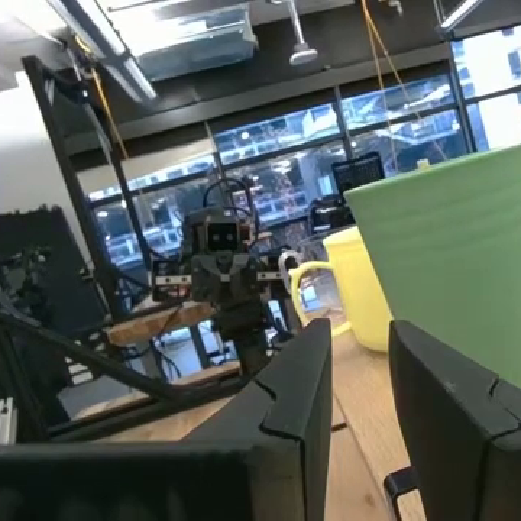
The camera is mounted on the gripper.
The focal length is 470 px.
hand lateral shift for the green cup at column 468, row 268 ... right by 4.6 centimetres
fingers to the green cup at column 468, row 268 forward along the approach axis ... 8.0 centimetres
